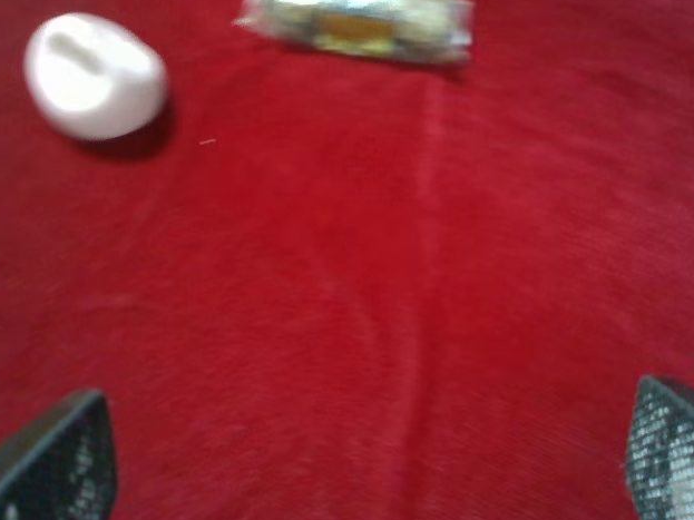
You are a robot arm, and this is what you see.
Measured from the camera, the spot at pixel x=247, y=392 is 13.4in away.
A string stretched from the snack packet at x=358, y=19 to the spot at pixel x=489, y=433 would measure 9.7in.
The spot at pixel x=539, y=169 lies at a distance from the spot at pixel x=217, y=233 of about 7.5in.
